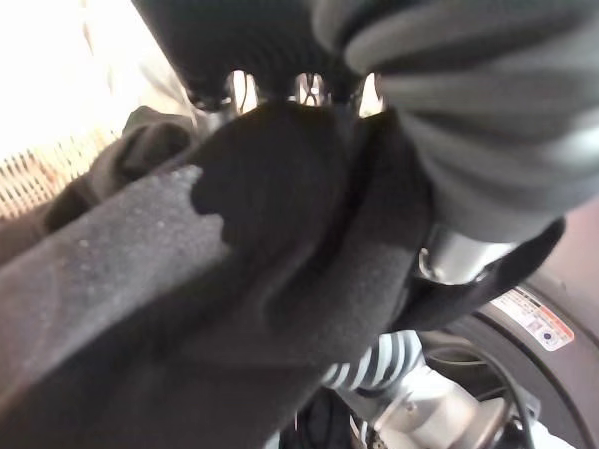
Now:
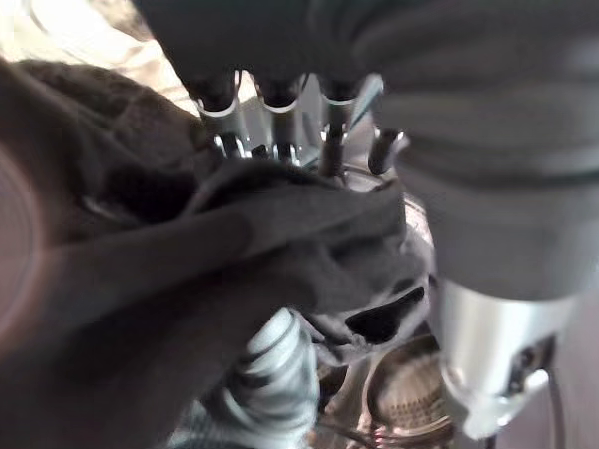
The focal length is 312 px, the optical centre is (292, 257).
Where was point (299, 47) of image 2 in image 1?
on the gripper
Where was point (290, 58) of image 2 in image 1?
on the gripper
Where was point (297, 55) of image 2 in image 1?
on the gripper
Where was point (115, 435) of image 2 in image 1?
on the gripper
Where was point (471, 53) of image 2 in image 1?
on the gripper
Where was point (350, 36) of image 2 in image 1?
on the gripper
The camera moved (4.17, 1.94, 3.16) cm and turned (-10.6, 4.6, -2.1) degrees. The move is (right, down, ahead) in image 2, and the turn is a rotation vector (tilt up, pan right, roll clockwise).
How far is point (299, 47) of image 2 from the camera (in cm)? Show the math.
Match in image 1: it moves with the camera, so can't triangulate
Depth ≈ 6.3 cm
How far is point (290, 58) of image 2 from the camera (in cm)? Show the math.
Match in image 1: it moves with the camera, so can't triangulate
Depth ≈ 6.7 cm
